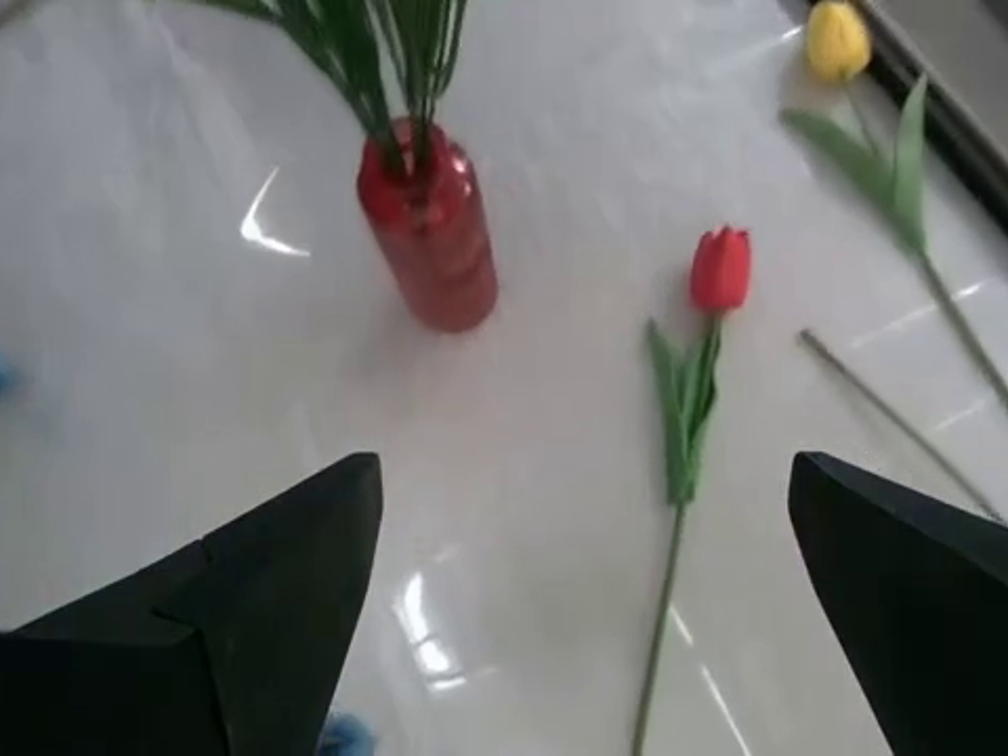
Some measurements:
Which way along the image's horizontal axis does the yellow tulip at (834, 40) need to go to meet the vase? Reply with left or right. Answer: Left
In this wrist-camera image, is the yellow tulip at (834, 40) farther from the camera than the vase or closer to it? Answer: Farther
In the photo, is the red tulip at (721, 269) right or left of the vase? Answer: Right
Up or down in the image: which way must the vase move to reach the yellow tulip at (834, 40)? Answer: Up
